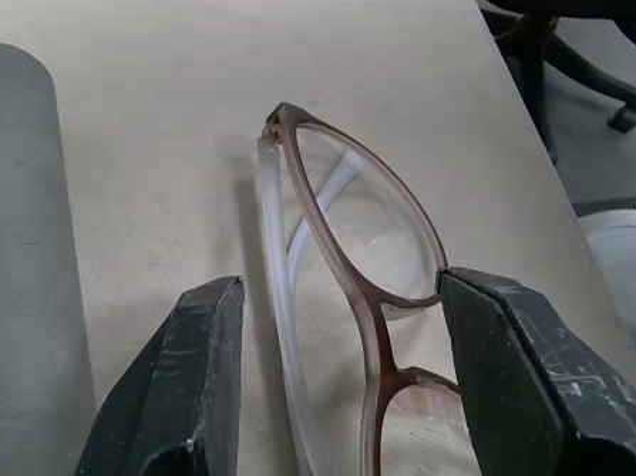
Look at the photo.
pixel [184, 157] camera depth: 0.144 m
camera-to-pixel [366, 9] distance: 0.191 m
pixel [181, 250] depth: 0.130 m
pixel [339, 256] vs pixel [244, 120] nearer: pixel [339, 256]
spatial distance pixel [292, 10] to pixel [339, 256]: 0.105 m
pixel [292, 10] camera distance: 0.183 m
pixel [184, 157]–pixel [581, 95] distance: 1.253 m
